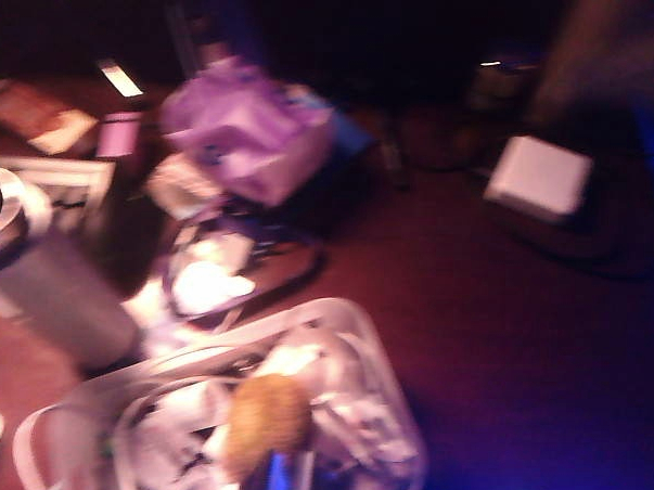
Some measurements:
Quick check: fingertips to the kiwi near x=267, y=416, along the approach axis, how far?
about 148 millimetres

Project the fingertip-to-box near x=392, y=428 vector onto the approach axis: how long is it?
about 162 millimetres

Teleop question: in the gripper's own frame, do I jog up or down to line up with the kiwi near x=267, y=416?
down

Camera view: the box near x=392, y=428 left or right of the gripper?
right

